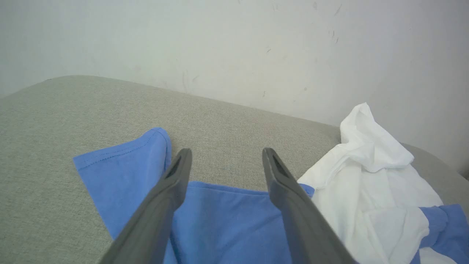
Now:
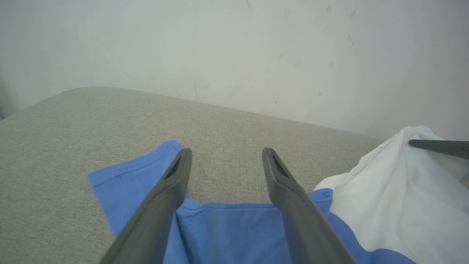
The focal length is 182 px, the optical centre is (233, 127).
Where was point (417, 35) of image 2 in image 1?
[397, 35]
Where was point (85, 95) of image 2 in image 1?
[69, 83]
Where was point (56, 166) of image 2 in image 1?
[40, 150]
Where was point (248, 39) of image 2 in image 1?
[237, 32]
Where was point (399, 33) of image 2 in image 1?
[381, 32]
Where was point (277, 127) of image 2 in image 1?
[263, 118]
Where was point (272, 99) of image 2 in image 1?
[259, 92]
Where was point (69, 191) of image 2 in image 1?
[54, 174]
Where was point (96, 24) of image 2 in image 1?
[81, 11]
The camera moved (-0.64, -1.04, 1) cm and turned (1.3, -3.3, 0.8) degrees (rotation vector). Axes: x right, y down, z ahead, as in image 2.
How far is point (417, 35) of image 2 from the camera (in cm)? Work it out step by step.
In image 1: (397, 35)
Lens distortion: too large to triangulate
Depth ≈ 45.5 cm
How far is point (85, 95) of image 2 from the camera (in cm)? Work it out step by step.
In image 1: (69, 83)
Lens distortion: too large to triangulate
Depth ≈ 38.1 cm
